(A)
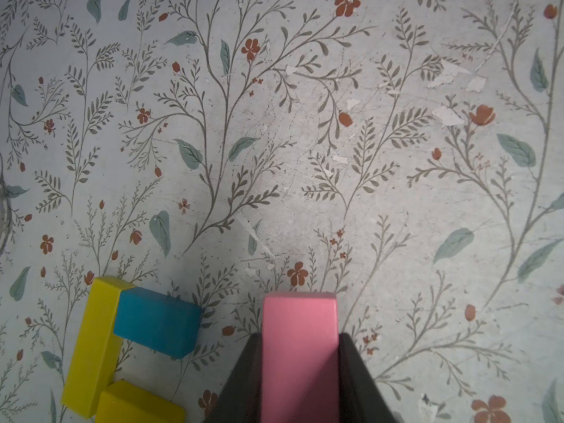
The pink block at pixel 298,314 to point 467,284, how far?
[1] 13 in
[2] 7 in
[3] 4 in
[3]
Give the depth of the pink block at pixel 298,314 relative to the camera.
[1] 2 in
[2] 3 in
[2]
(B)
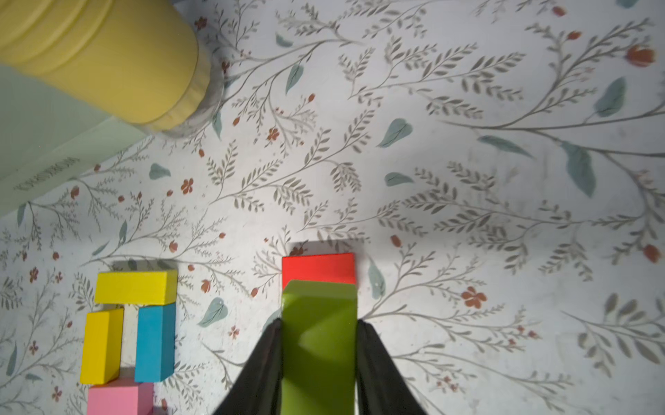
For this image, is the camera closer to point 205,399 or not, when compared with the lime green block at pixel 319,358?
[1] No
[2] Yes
[1]
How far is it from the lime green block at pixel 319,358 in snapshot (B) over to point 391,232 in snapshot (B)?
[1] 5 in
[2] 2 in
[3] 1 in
[1]
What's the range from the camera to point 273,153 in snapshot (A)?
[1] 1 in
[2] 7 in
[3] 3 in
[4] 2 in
[2]
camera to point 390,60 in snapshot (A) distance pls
6 in
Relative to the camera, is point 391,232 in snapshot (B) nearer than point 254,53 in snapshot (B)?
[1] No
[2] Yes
[2]
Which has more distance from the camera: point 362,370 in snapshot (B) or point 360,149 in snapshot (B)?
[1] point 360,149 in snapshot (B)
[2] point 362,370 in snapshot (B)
[1]
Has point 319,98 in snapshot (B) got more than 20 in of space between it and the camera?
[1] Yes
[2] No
[2]
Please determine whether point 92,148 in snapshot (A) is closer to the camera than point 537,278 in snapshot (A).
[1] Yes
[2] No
[2]
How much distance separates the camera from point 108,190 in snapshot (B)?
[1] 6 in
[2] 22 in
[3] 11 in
[3]
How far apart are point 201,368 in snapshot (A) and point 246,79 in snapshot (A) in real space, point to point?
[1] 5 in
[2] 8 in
[2]
